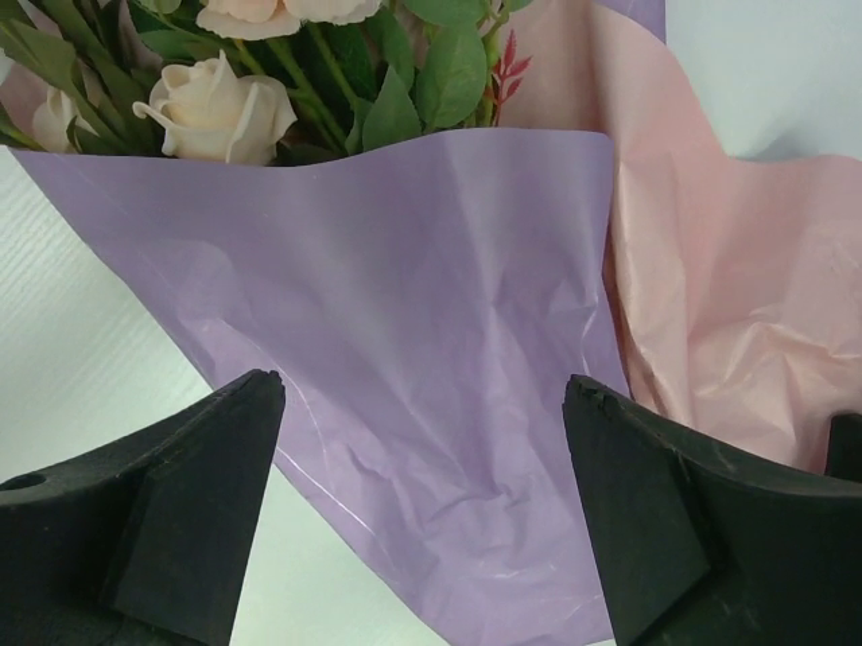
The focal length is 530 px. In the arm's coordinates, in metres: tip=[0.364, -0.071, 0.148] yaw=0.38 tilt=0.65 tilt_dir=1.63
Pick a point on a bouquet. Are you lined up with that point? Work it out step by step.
Bouquet: pixel (232, 81)
Going straight down, the gripper lands at: (364, 298)
Offset right in the image ≈ -0.050 m
Offset up in the image ≈ 0.089 m
Image right, in the arm's axes = (cos(yaw), sin(yaw)) = (cos(0.38), sin(0.38)) = (0.929, 0.371)
Image up, in the arm's axes = (-sin(yaw), cos(yaw)) = (-0.371, 0.929)
Move = offset right · image right + offset up · image up = -0.050 · (0.929, 0.371) + 0.089 · (-0.371, 0.929) = (-0.079, 0.064) m
New position = tip + move = (0.364, -0.071) + (-0.079, 0.064) = (0.285, -0.007) m
Distance to move = √((-0.079)² + 0.064²) = 0.102 m
Lined up (within 0.02 m)? 0.102 ≥ 0.02, so no
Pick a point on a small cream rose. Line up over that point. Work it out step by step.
Small cream rose: pixel (217, 115)
Going straight down, the gripper lands at: (364, 298)
Offset right in the image ≈ -0.054 m
Offset up in the image ≈ 0.078 m
Image right, in the arm's axes = (cos(yaw), sin(yaw)) = (cos(0.38), sin(0.38)) = (0.929, 0.371)
Image up, in the arm's axes = (-sin(yaw), cos(yaw)) = (-0.371, 0.929)
Move = offset right · image right + offset up · image up = -0.054 · (0.929, 0.371) + 0.078 · (-0.371, 0.929) = (-0.079, 0.052) m
New position = tip + move = (0.364, -0.071) + (-0.079, 0.052) = (0.285, -0.019) m
Distance to move = √((-0.079)² + 0.052²) = 0.095 m
Lined up to begin with (within 0.02 m)? 0.095 ≥ 0.02, so no
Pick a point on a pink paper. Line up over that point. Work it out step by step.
Pink paper: pixel (737, 255)
Going straight down, the gripper lands at: (364, 298)
Offset right in the image ≈ 0.210 m
Offset up in the image ≈ 0.019 m
Image right, in the arm's axes = (cos(yaw), sin(yaw)) = (cos(0.38), sin(0.38)) = (0.929, 0.371)
Image up, in the arm's axes = (-sin(yaw), cos(yaw)) = (-0.371, 0.929)
Move = offset right · image right + offset up · image up = 0.210 · (0.929, 0.371) + 0.019 · (-0.371, 0.929) = (0.188, 0.096) m
New position = tip + move = (0.364, -0.071) + (0.188, 0.096) = (0.552, 0.025) m
Distance to move = √(0.188² + 0.096²) = 0.211 m
Lined up to begin with (within 0.02 m)? 0.211 ≥ 0.02, so no
